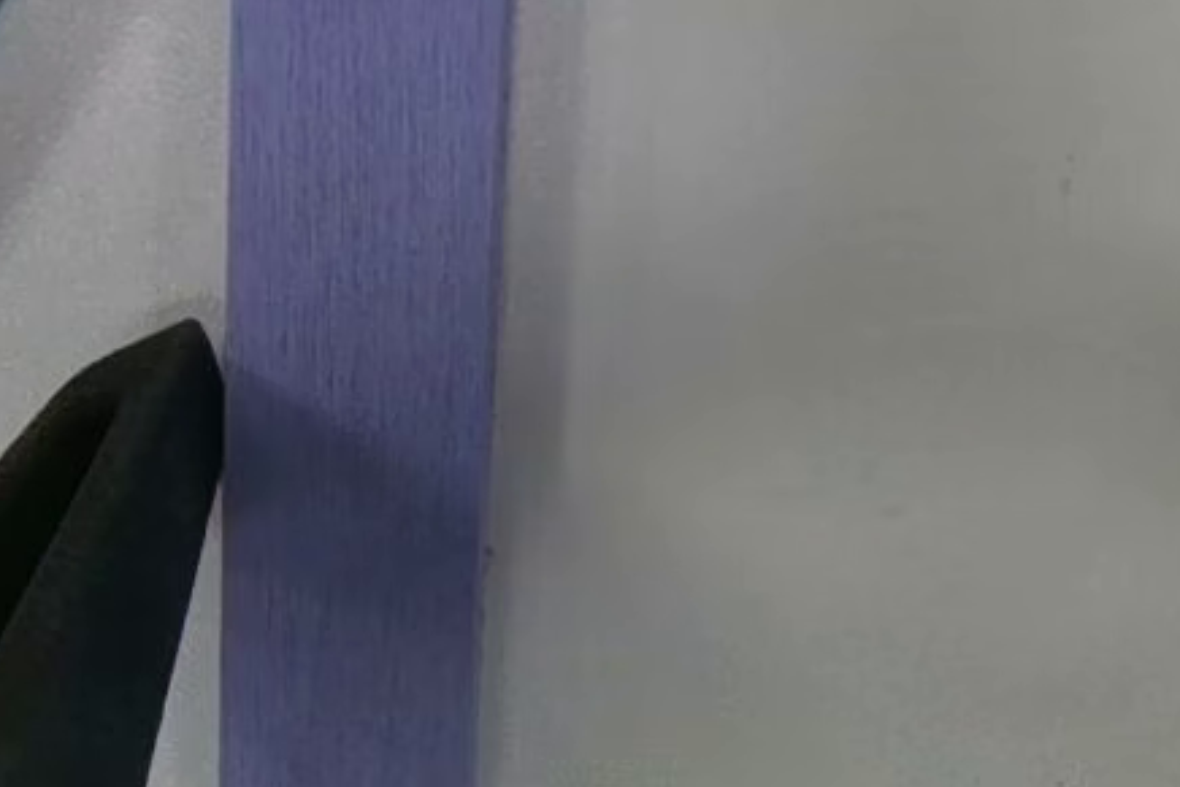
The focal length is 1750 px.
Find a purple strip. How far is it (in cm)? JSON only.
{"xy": [366, 347], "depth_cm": 12.0}
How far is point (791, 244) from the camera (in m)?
0.129
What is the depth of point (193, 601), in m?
0.129
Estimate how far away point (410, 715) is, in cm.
12.5
